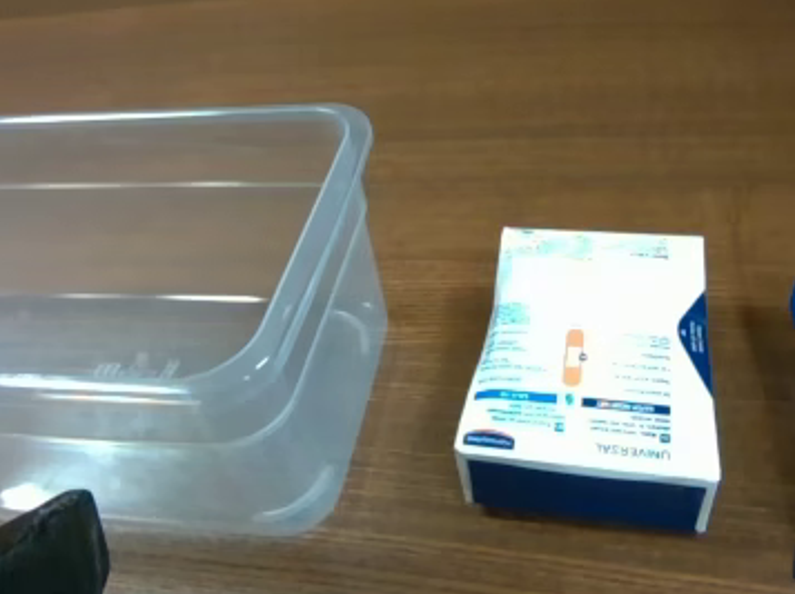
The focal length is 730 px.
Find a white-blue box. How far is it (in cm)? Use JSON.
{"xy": [593, 377], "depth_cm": 23.5}
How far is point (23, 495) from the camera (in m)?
0.255
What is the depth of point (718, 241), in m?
0.333
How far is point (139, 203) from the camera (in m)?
0.302
